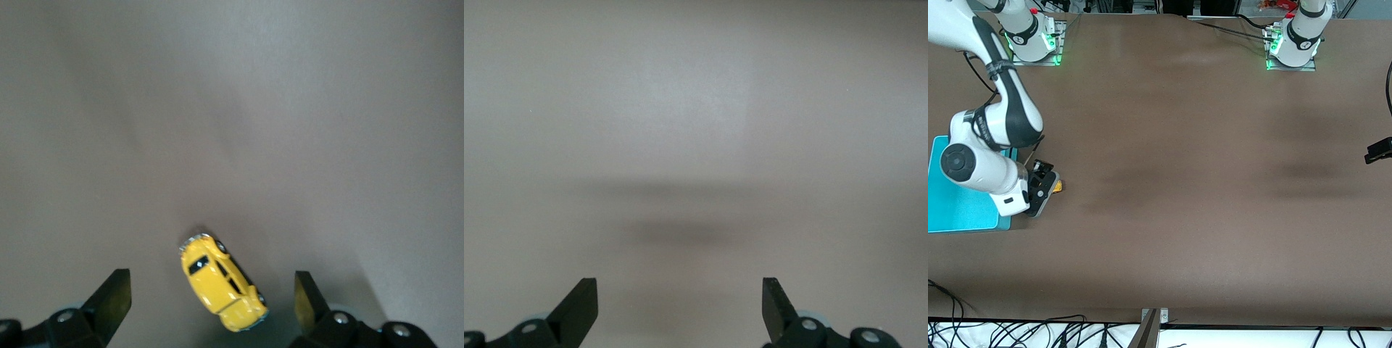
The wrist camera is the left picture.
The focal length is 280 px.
The real-world width of the yellow beetle car at (220, 282) is close to 4.9cm.
The actual length of the yellow beetle car at (220, 282) is close to 10.7cm.
Looking through the camera, the yellow beetle car at (220, 282) is about 27.2cm away.
